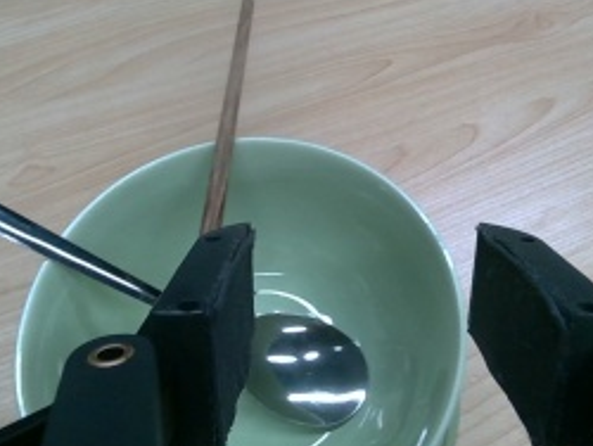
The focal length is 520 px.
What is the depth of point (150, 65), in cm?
29.4
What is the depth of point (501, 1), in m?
0.326
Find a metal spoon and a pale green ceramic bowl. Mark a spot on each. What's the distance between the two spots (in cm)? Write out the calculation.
Metal spoon: at (307, 380), depth ≈ 16.9 cm
Pale green ceramic bowl: at (352, 264), depth ≈ 18.7 cm
Offset across the image ≈ 4.0 cm
Depth offset = 18.7 − 16.9 = 1.8 cm
Straight-line distance = √(offset across the image² + depth offset²) = √(4.0² + 1.8²) = 4.4 cm
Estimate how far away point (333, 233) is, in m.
0.186
